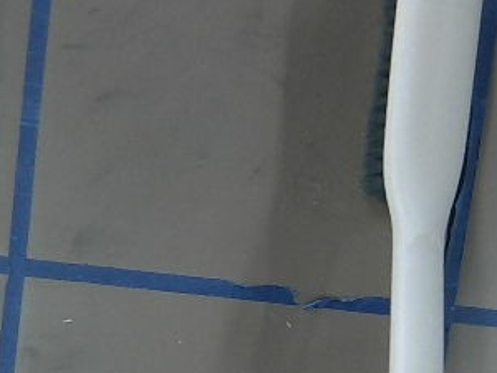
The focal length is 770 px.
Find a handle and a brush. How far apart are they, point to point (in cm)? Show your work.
Handle: at (416, 287), depth ≈ 35.8 cm
Brush: at (424, 100), depth ≈ 35.9 cm
Difference across the image ≈ 8.8 cm
Depth difference = 35.9 - 35.8 = 0.1 cm
Distance = √(difference across the image² + depth difference²) = √(8.8² + 0.1²) = 8.8 cm
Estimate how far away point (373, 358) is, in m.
0.429
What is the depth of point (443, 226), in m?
0.364
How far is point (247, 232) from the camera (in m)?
0.419
